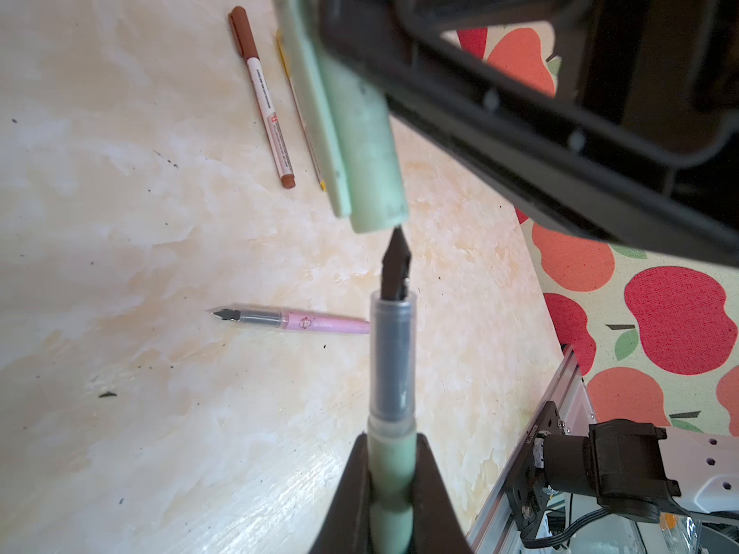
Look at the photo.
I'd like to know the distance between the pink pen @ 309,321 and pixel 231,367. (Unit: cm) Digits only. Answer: 5.9
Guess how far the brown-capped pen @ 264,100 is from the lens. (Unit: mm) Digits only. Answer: 248
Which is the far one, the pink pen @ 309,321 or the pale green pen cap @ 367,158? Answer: pink pen
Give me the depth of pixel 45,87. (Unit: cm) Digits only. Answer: 16.9
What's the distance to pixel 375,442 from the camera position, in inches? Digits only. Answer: 2.8
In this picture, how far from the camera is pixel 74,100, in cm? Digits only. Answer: 17.6
